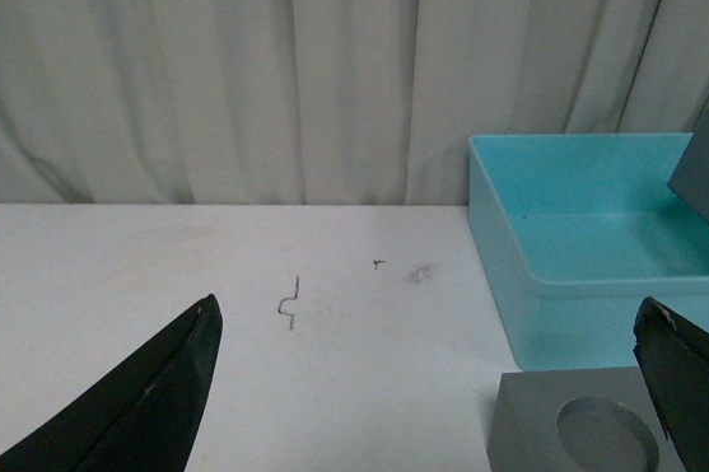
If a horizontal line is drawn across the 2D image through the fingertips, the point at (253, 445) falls below it.
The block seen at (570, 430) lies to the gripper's right.
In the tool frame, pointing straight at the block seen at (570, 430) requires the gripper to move down.
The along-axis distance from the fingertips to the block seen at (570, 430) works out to 9.6 centimetres.
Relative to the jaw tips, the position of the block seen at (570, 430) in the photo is lower.
